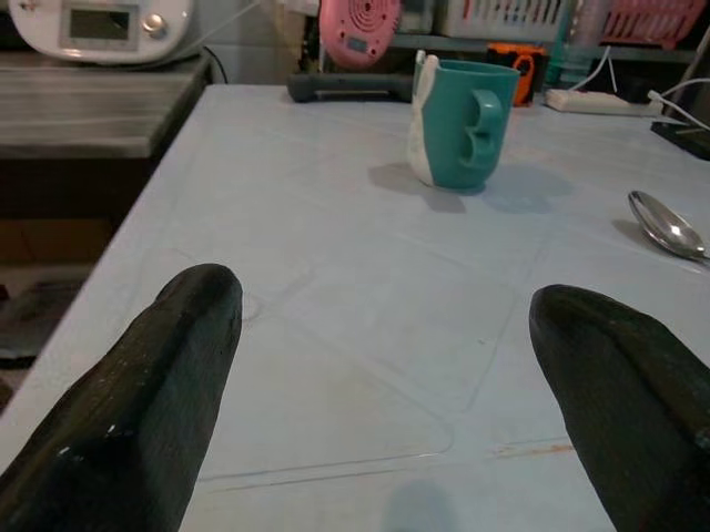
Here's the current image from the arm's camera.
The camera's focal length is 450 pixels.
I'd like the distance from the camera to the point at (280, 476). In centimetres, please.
15.6 cm
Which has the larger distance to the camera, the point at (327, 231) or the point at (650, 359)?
the point at (327, 231)
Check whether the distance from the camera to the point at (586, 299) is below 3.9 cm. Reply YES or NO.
NO
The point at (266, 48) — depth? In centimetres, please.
96.2 cm
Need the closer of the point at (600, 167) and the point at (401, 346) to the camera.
the point at (401, 346)
